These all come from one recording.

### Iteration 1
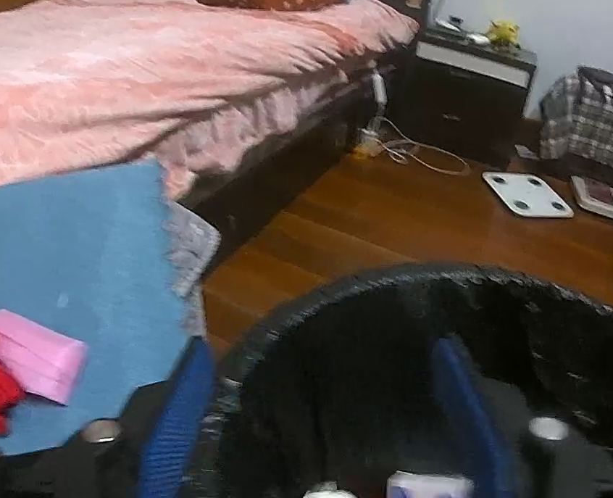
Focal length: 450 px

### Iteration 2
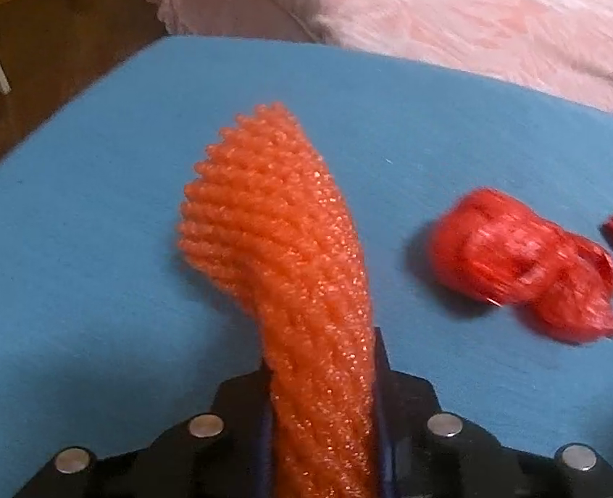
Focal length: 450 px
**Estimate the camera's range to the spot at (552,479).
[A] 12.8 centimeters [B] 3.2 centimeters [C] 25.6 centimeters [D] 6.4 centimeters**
[D] 6.4 centimeters

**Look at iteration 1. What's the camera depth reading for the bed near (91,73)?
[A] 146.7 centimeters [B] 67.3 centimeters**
[B] 67.3 centimeters

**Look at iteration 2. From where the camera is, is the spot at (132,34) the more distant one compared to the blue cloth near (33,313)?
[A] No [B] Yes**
[B] Yes

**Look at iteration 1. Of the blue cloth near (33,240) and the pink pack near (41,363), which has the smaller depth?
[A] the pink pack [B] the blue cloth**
[A] the pink pack

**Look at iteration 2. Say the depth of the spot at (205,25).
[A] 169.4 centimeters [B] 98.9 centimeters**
[B] 98.9 centimeters

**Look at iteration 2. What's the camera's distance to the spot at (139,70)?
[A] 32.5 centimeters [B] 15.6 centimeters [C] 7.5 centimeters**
[A] 32.5 centimeters

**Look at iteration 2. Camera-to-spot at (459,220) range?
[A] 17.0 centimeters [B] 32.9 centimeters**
[A] 17.0 centimeters

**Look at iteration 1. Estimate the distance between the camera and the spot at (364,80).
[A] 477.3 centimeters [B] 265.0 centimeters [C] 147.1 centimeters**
[C] 147.1 centimeters

